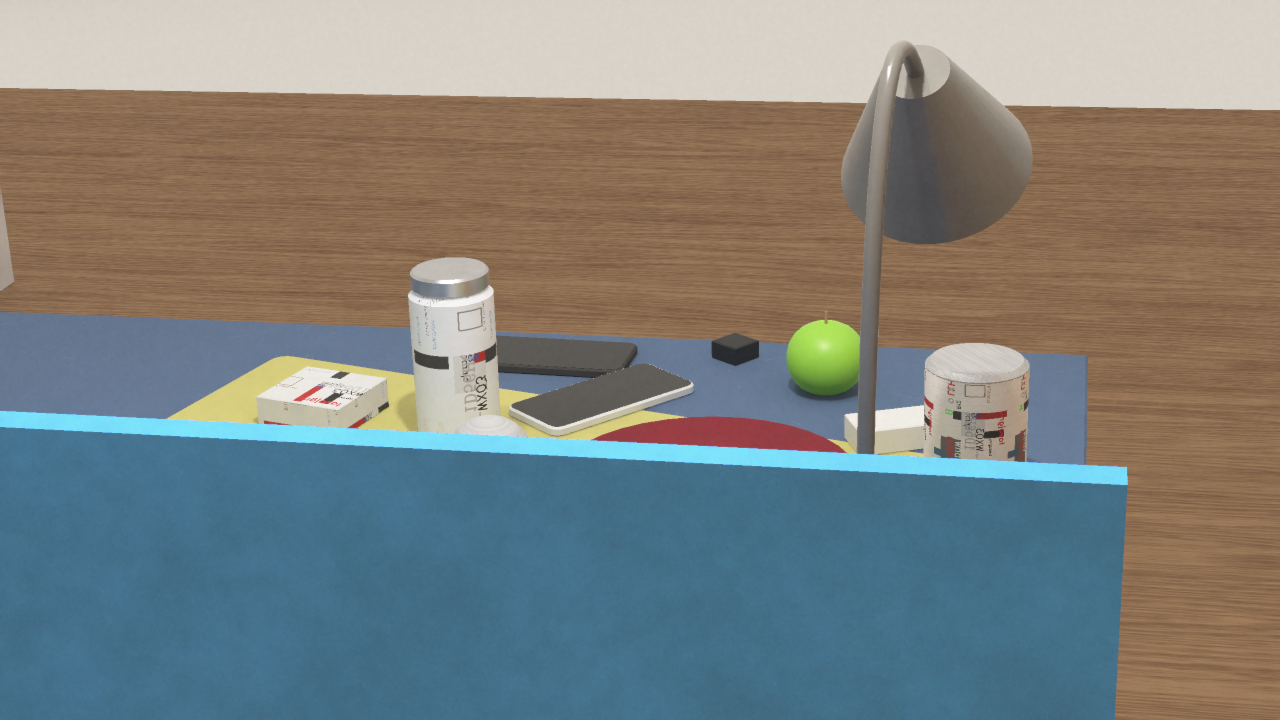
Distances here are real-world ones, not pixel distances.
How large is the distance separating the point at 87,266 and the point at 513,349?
3200 mm

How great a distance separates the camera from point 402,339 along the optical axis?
191.4 centimetres

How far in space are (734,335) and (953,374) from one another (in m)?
0.385

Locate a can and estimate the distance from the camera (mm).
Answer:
(976, 403), 1487 mm

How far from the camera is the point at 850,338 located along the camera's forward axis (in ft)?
5.676

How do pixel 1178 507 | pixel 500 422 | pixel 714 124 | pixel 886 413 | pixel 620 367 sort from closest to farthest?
pixel 500 422
pixel 886 413
pixel 620 367
pixel 1178 507
pixel 714 124

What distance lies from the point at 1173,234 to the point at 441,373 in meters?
3.465

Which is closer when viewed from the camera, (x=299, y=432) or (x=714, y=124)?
(x=299, y=432)

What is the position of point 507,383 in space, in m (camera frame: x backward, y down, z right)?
(-1.803, 0.020, -0.113)

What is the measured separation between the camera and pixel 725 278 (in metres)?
4.612

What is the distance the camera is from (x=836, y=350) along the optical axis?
172.0 centimetres

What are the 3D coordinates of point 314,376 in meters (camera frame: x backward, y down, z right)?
(-1.758, 0.014, -0.270)

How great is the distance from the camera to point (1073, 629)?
97.1cm

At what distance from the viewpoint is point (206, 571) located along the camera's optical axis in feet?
3.456

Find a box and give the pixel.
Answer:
(323, 399)

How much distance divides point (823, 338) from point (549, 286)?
9.512 ft

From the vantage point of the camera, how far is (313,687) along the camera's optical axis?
1.065m

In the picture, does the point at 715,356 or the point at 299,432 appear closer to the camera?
the point at 299,432

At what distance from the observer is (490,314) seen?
1.638 m
